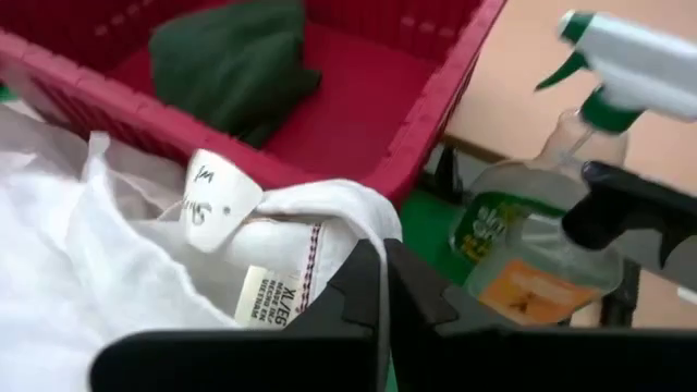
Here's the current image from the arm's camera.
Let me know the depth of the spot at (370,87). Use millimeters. It's roughly 541 mm from the lens.
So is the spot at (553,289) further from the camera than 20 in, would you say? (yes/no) no
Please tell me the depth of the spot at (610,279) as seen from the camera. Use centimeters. Looks like 26.2 cm.
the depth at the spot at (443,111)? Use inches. I'd say 10.3 in.
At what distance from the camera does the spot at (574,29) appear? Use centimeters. Roughly 21.0 cm.
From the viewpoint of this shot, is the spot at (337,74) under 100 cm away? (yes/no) yes
